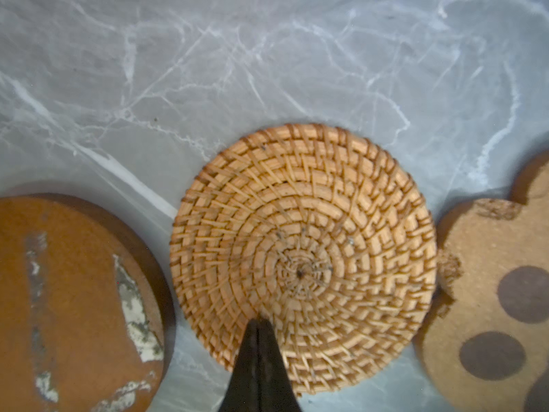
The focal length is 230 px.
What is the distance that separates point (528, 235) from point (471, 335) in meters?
0.04

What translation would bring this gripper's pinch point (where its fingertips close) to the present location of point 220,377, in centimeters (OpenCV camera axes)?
(-1.8, 2.5, 1.3)

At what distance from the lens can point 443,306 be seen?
9.6 cm

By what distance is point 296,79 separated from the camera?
0.09m

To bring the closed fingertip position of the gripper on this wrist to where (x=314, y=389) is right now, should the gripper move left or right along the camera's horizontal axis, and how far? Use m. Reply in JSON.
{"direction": "right", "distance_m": 0.024}

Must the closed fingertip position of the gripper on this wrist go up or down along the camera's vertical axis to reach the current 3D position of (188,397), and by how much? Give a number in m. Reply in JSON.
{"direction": "down", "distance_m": 0.036}

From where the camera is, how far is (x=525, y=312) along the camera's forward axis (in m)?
0.10

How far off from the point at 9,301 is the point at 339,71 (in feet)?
0.52

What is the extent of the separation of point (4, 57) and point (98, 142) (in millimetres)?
50

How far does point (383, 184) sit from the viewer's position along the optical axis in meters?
0.09

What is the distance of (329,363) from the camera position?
0.10m

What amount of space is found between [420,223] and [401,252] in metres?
0.01

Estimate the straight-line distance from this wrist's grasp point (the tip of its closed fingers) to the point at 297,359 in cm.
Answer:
2.1

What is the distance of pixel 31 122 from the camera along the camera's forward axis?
91 millimetres

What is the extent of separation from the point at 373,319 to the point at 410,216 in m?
0.04

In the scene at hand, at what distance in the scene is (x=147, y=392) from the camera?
0.315ft

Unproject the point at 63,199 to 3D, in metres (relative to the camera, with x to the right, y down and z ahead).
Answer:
(-0.087, -0.003, 0.090)

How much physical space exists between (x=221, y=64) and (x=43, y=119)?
0.259 feet

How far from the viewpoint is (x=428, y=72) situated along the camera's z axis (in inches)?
3.46

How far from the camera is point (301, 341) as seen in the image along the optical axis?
0.324 feet

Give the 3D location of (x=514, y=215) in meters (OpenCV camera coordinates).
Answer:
(0.086, 0.003, 0.090)

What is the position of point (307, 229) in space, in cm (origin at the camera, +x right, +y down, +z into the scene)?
(1.3, 0.8, 9.2)
